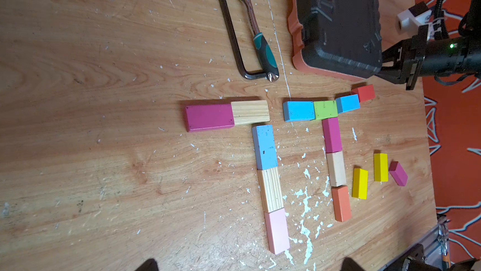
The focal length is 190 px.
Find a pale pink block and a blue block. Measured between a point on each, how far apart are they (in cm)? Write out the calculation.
Pale pink block: at (274, 219), depth ≈ 28.0 cm
Blue block: at (261, 131), depth ≈ 27.2 cm
Difference across the image ≈ 12.3 cm
Depth difference = 28.0 - 27.2 = 0.8 cm
Total distance = √(difference across the image² + depth difference²) = √(12.3² + 0.8²) = 12.3 cm
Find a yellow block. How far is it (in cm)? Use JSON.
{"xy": [360, 173], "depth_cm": 38.2}
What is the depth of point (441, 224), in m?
0.603
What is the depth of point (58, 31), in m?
0.181
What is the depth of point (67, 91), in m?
0.183
